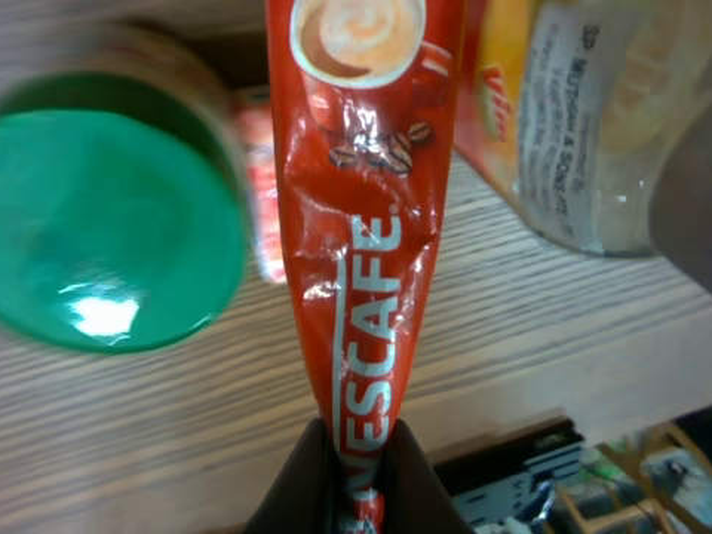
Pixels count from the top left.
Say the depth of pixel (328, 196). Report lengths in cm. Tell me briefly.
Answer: I'd estimate 7.2 centimetres.
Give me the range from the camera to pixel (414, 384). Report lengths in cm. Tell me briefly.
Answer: Roughly 30.3 centimetres.
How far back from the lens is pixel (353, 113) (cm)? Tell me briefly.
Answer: That's 6.9 centimetres.
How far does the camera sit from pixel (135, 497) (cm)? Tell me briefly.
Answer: It's roughly 30.3 centimetres from the lens.
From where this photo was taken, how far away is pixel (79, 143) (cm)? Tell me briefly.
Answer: Depth: 9.7 centimetres.
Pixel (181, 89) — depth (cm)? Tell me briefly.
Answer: Looks like 11.9 centimetres.
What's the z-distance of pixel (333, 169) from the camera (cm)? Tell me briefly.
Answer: Roughly 7.1 centimetres from the viewpoint.
